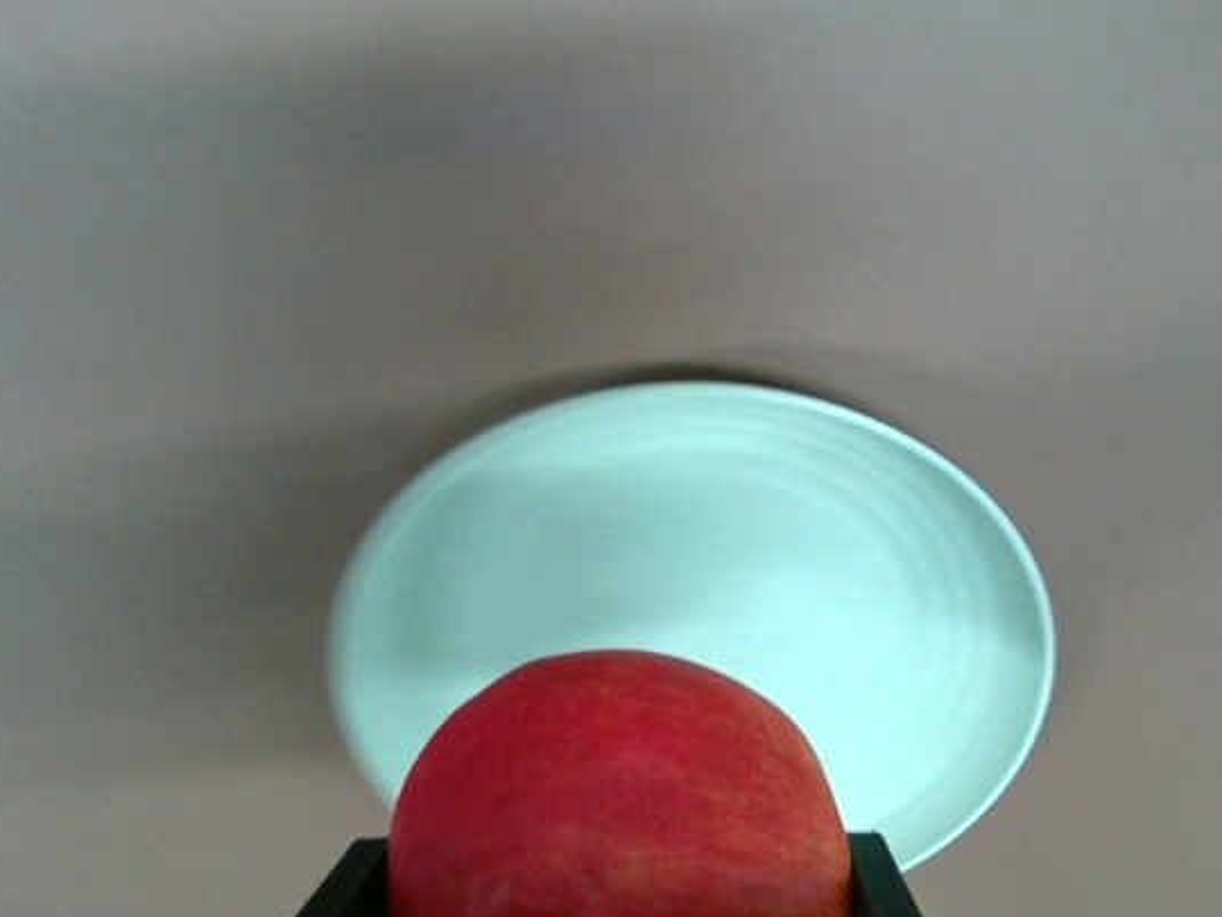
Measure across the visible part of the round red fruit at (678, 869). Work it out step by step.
Real size ≈ 7.0 cm
Edge pixels: (388, 869), (849, 869)
Apparent size = 849 - 388 = 461 px
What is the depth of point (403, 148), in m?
0.21
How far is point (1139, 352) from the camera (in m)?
0.24
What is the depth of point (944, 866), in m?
0.36
